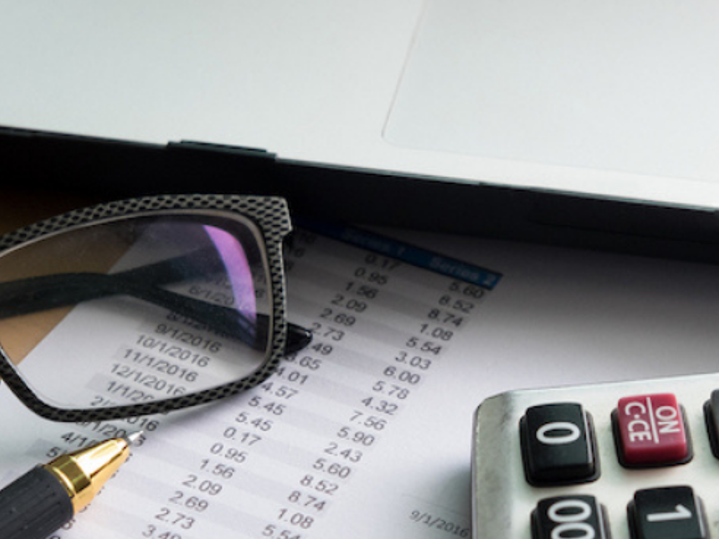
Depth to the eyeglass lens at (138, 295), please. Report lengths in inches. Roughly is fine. about 13 in
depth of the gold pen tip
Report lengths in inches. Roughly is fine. about 12 in
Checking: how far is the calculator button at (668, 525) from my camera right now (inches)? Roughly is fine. about 11 in
